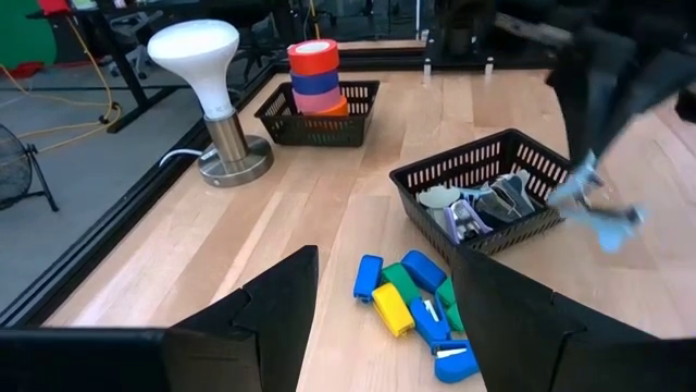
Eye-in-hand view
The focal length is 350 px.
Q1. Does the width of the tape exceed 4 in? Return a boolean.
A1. false

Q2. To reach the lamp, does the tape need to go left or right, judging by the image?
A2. left

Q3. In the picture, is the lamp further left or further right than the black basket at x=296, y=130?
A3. left

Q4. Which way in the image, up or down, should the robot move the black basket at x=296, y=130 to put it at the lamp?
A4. up

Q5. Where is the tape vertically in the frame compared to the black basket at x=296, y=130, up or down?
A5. up

